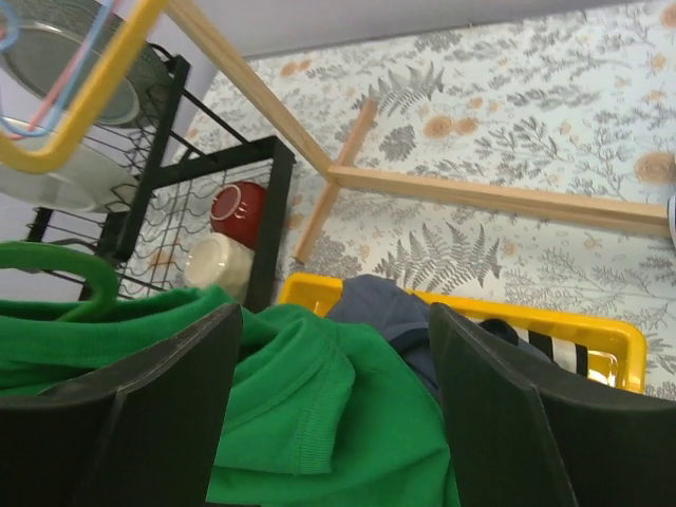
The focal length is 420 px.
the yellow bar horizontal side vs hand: Left.
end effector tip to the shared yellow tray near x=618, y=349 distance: 12.2 in.
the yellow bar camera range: 9.0 in.
